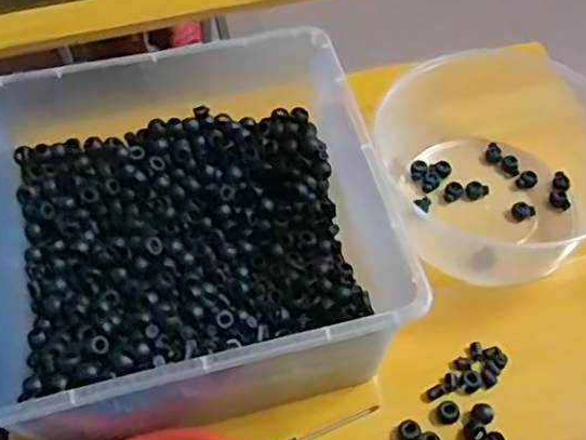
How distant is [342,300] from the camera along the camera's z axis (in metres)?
0.570

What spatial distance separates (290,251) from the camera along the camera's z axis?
2.028ft

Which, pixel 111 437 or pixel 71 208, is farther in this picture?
pixel 71 208

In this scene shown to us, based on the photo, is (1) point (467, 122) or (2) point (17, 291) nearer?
(2) point (17, 291)

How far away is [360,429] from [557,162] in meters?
0.335

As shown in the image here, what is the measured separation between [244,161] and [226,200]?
0.040 metres

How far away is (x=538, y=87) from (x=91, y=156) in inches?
16.97

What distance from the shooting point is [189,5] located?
89.4 centimetres

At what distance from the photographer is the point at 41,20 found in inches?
34.53

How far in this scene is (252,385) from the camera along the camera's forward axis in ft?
1.651

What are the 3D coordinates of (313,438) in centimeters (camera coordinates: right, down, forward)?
(1.6, 16.8, 53.1)

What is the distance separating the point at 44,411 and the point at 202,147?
11.18 inches

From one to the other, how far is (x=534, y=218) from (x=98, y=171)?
40.4cm

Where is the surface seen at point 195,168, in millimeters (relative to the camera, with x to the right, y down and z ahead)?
(-86, -46, 624)

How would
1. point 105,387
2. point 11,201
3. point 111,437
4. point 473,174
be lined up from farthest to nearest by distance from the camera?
point 473,174 > point 11,201 > point 111,437 > point 105,387

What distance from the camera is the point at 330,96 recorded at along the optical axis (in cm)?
60.4

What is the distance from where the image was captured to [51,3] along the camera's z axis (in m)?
0.856

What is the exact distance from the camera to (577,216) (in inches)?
24.87

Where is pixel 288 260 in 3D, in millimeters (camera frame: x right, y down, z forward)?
(-4, 36, 616)

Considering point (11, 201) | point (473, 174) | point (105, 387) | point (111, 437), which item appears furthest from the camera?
point (473, 174)

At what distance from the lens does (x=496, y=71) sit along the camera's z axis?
0.674 m

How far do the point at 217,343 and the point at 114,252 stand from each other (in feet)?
0.438

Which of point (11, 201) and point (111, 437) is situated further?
point (11, 201)
